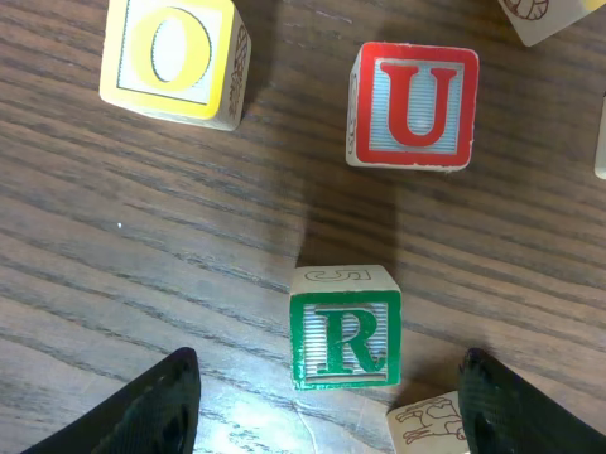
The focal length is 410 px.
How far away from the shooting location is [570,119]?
0.425 ft

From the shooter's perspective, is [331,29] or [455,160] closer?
[455,160]

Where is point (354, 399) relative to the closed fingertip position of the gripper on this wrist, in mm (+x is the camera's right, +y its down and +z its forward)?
(14, 27, 48)

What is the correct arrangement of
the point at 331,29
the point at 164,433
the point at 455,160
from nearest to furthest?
1. the point at 164,433
2. the point at 455,160
3. the point at 331,29

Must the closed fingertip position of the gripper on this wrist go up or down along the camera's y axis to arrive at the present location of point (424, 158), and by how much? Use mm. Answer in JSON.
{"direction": "up", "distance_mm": 51}

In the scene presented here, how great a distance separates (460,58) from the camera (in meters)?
0.10

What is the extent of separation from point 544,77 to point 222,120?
10.3cm

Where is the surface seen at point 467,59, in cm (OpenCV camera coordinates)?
(4.1, -4.2, 10.0)

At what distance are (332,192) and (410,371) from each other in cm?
6.9

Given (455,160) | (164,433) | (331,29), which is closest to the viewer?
(164,433)

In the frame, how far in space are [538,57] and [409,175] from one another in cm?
5.6

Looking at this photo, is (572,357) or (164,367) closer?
(164,367)

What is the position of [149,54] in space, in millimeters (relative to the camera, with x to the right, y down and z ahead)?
(-37, -42, 101)

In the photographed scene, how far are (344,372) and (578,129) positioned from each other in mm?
110

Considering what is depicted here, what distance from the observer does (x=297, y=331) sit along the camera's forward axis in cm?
10.9

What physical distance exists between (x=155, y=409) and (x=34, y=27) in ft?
0.40

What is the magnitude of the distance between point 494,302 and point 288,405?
0.08 metres

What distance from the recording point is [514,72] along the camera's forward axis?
5.05 inches

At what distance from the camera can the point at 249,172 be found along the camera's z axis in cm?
13.4

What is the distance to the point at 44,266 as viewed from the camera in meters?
0.14

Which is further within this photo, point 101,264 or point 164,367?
point 101,264

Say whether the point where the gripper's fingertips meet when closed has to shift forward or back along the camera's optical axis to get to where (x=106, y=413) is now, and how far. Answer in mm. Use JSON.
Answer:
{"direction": "back", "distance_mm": 30}

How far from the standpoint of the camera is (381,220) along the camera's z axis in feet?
0.44

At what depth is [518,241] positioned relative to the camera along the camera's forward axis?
5.32 inches

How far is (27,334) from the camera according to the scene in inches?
5.62

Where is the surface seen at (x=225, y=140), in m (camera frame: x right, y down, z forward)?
(-0.025, -0.028, 0.133)

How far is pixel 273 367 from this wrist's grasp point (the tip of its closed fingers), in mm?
52
